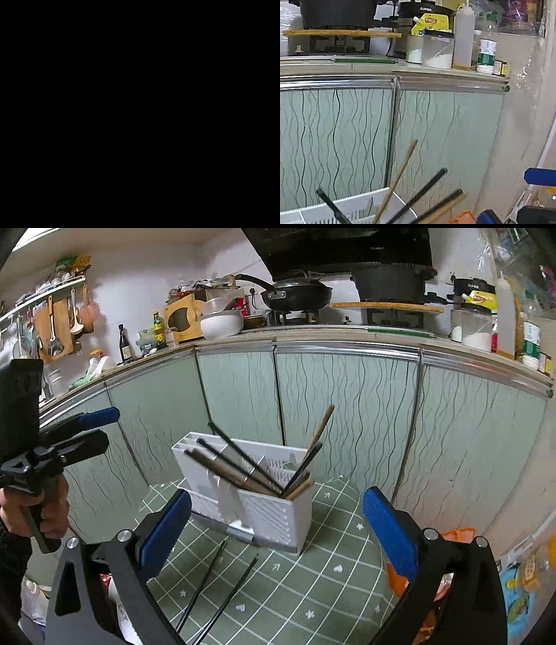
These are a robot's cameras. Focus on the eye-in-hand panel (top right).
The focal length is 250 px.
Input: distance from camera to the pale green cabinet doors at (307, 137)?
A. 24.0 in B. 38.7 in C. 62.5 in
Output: A
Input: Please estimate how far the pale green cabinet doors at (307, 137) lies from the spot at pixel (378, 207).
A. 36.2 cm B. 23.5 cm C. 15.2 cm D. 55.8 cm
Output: A
